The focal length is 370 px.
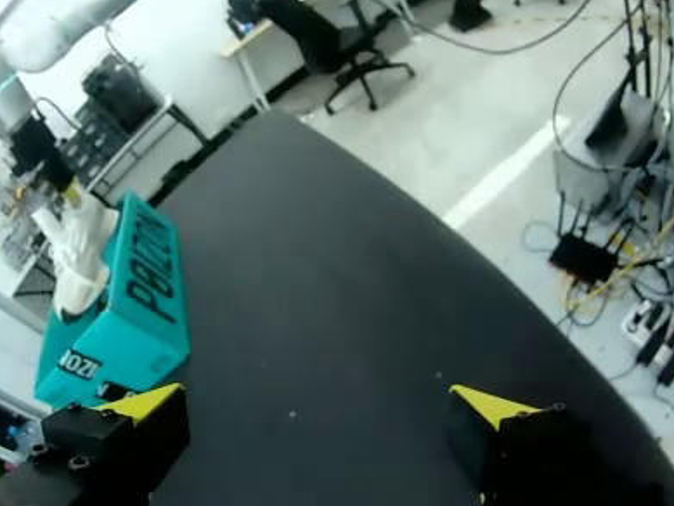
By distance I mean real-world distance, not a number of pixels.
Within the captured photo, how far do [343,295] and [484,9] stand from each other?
2.782 meters

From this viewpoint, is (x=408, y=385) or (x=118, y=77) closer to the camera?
(x=408, y=385)

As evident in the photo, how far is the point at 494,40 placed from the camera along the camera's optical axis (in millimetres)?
2041

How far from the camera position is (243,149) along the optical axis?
894mm

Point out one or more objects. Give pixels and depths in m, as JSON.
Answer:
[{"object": "box", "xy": [118, 304], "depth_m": 0.446}]

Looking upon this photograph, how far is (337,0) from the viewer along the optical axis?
2716mm

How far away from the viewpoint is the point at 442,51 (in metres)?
2.263

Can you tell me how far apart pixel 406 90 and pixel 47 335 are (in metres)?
2.263

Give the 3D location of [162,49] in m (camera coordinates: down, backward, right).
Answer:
(-1.710, -2.463, -1.441)

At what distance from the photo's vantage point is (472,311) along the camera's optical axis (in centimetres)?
35.1

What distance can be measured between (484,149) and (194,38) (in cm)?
249.4

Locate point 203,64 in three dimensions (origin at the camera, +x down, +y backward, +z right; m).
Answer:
(-1.616, -2.693, -1.125)

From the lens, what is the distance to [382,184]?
0.535 metres

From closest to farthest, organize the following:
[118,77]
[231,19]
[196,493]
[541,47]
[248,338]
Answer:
[196,493]
[248,338]
[541,47]
[118,77]
[231,19]

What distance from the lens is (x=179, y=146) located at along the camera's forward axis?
9.775 ft

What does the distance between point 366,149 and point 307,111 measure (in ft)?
3.114

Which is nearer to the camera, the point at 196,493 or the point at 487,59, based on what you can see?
the point at 196,493

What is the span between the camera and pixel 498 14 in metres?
2.243
